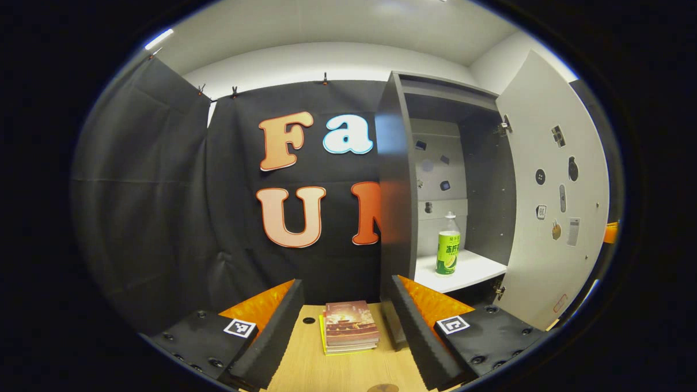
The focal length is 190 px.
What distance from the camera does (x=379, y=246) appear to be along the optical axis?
0.228 metres

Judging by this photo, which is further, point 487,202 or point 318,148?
point 318,148

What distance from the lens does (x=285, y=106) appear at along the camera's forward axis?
229 mm

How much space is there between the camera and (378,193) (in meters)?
0.228

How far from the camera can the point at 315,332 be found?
0.149 metres

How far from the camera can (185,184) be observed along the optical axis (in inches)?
6.33

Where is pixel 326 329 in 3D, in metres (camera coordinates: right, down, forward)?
(-0.020, 0.145, 0.132)

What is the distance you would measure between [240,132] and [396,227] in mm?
247

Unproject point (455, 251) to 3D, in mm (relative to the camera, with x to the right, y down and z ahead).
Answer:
(84, 49, 120)

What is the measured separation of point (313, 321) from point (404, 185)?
0.205 meters

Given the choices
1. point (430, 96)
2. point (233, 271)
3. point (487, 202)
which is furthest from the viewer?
point (233, 271)

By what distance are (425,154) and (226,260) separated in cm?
30.2

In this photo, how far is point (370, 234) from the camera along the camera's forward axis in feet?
0.745

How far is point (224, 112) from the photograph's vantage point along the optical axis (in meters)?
0.212

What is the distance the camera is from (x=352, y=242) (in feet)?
0.748

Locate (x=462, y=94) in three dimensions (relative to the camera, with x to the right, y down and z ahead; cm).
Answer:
(9.3, -9.3, 10.6)

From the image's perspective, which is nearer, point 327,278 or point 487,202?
point 487,202

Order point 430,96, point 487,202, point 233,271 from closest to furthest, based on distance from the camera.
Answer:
point 430,96 < point 487,202 < point 233,271

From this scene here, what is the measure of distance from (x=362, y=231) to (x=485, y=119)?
208 millimetres

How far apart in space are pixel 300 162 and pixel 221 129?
0.467 feet

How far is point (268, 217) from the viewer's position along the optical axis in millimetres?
224

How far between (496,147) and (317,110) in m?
0.229

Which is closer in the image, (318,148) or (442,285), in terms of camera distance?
(442,285)
